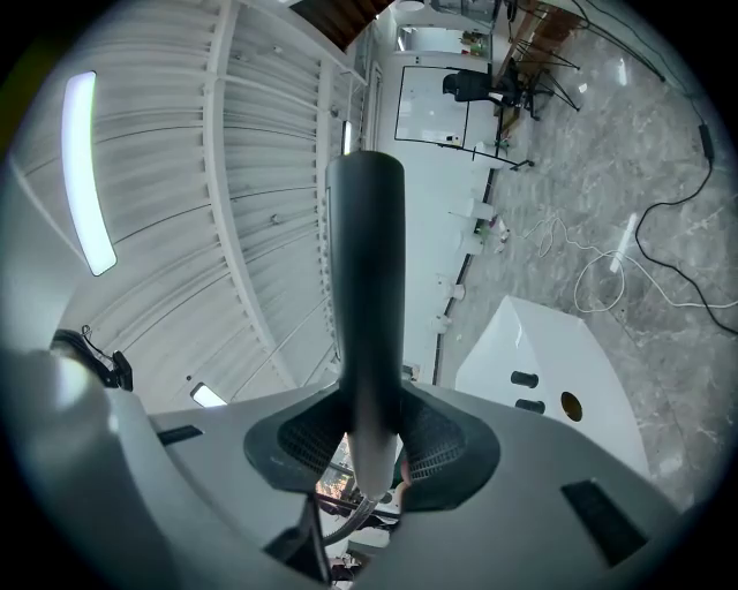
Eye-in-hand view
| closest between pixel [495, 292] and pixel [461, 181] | pixel [495, 292] |
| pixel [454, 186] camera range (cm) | 292 |
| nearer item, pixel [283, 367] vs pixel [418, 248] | pixel [283, 367] |
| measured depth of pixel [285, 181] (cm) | 185 |
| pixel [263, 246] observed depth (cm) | 188 |
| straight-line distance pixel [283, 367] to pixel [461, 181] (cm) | 471 |
